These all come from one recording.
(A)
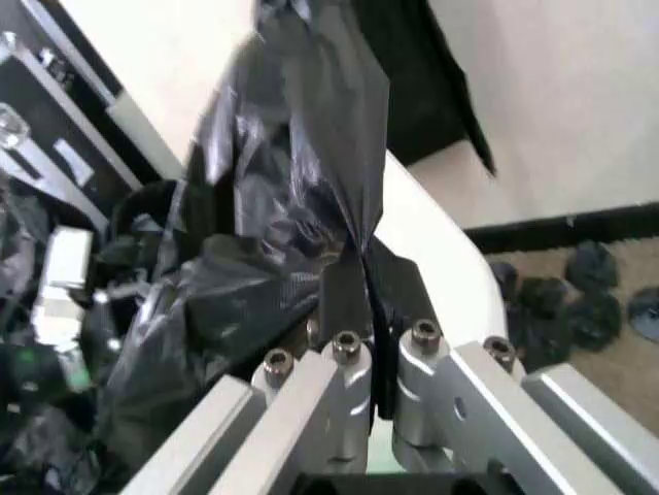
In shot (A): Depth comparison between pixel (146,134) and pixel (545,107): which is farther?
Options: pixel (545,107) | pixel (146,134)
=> pixel (146,134)
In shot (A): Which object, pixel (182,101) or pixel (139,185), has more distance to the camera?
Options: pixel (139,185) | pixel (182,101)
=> pixel (139,185)
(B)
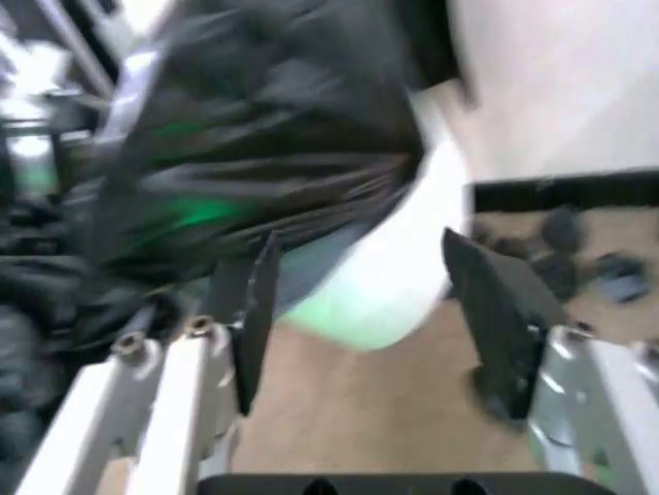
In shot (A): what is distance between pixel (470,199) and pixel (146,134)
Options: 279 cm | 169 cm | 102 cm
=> 102 cm
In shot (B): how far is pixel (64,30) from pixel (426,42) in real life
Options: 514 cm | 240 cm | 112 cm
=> 112 cm
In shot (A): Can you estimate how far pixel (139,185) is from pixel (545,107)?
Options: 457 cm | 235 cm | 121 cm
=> 121 cm
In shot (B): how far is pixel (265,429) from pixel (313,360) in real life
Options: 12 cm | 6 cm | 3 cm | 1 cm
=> 12 cm
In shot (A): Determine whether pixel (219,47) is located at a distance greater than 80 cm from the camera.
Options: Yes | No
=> No
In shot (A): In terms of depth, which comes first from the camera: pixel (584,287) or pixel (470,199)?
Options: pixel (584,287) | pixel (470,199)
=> pixel (584,287)
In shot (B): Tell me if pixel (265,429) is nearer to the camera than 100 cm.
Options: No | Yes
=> Yes
